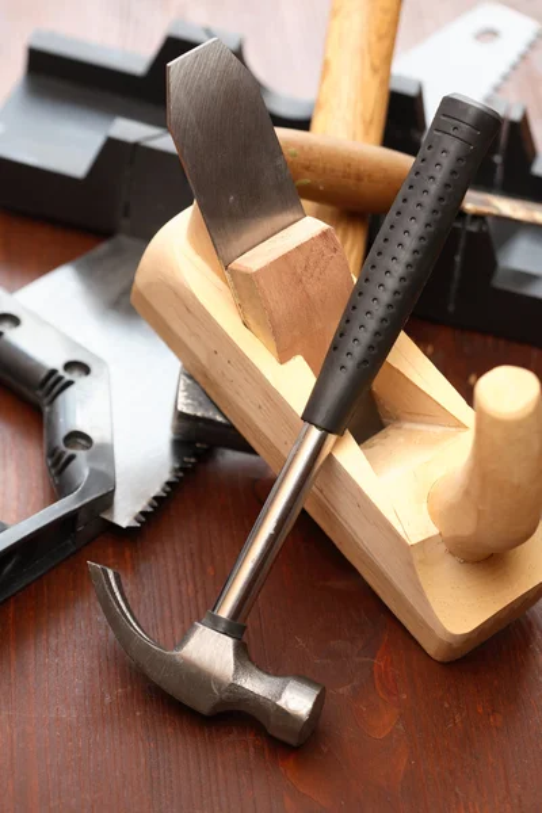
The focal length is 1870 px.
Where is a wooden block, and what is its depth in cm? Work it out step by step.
Position in the image: (293, 290)
Edge pixels: (286, 361), (302, 218)
Size in the image = sqrt((302 - 286)**2 + (361 - 218)**2) = 144 px
Physical size ~ 6.7 cm
Depth = focal length * physical size / size in the image = 1870 * 6.7 / 144 = 87.0 cm
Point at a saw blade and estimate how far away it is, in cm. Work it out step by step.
Position in the image: (129, 369)
Edge pixels: (86, 255), (156, 504)
Size in the image = sqrt((156 - 86)**2 + (504 - 255)**2) = 259 px
Physical size ~ 13.8 cm
Depth = focal length * physical size / size in the image = 1870 * 13.8 / 259 = 99.6 cm
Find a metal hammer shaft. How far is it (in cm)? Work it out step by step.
Position in the image: (274, 523)
Edge pixels: (226, 617), (320, 430)
Size in the image = sqrt((320 - 226)**2 + (617 - 430)**2) = 209 px
Physical size ~ 9.3 cm
Depth = focal length * physical size / size in the image = 1870 * 9.3 / 209 = 83.2 cm
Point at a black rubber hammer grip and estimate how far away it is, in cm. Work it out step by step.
Position in the image: (403, 258)
Edge pixels: (321, 428), (476, 103)
Size in the image = sqrt((476 - 321)**2 + (428 - 103)**2) = 360 px
Physical size ~ 16.4 cm
Depth = focal length * physical size / size in the image = 1870 * 16.4 / 360 = 85.2 cm
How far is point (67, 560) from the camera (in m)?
0.895
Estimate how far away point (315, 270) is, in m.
0.877
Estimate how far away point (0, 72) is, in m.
1.214
